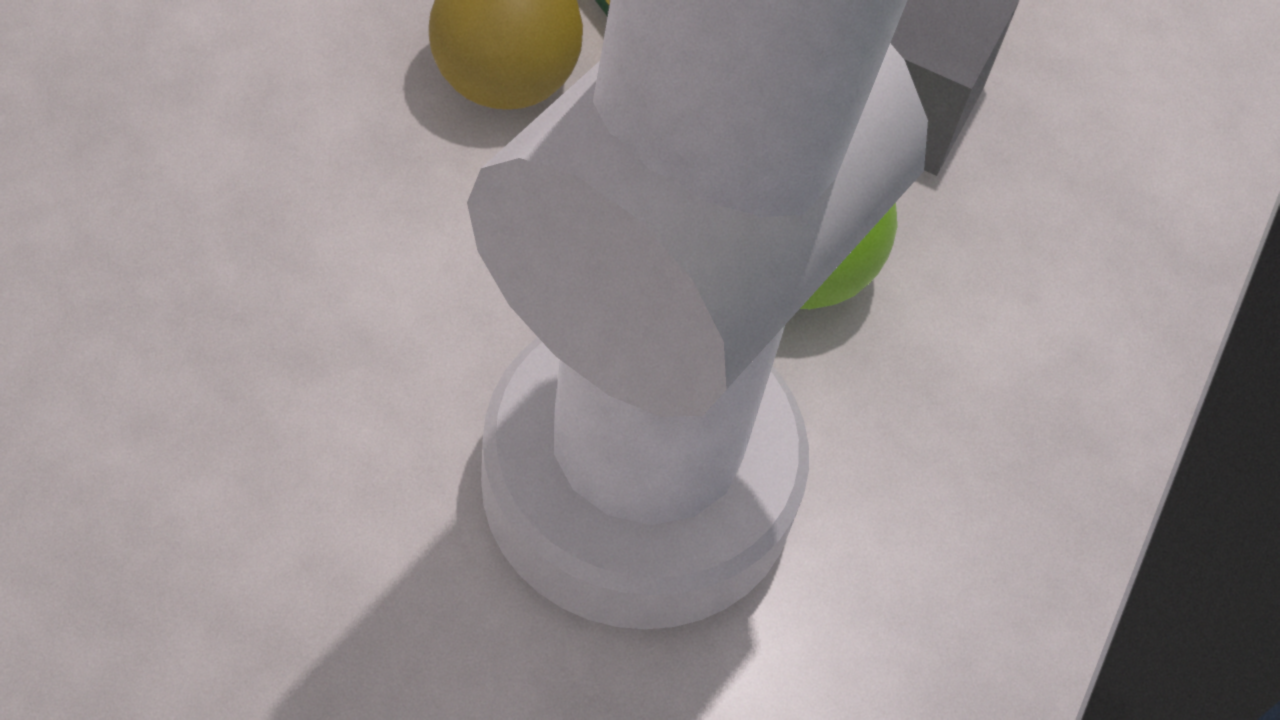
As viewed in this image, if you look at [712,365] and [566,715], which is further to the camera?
[566,715]

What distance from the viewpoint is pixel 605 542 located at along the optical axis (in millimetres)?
520

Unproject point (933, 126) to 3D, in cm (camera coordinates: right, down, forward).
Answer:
(10.8, -8.6, 63.1)

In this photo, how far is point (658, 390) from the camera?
0.42 metres

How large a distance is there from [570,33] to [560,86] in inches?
0.89

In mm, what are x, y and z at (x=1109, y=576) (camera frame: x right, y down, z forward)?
(156, 72, 570)

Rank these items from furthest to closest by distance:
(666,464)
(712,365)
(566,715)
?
(566,715) → (666,464) → (712,365)

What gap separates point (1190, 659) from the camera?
5.011 ft

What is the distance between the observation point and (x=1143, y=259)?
0.64 metres

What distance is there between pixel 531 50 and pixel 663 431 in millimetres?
190

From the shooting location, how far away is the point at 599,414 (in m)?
0.48

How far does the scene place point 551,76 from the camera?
618 mm

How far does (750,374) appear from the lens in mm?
463

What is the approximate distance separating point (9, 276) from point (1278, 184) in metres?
0.47

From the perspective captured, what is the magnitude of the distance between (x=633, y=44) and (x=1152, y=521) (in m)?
0.31

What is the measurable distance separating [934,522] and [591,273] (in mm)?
217

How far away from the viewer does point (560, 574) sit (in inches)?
20.53

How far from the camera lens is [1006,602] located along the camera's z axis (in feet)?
1.84

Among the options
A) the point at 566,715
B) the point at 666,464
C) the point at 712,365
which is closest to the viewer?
the point at 712,365

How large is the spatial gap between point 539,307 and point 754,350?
0.200 feet

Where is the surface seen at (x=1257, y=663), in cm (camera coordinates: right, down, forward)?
(55.3, 27.2, 153.1)

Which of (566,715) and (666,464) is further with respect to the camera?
(566,715)

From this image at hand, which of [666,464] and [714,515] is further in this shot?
[714,515]
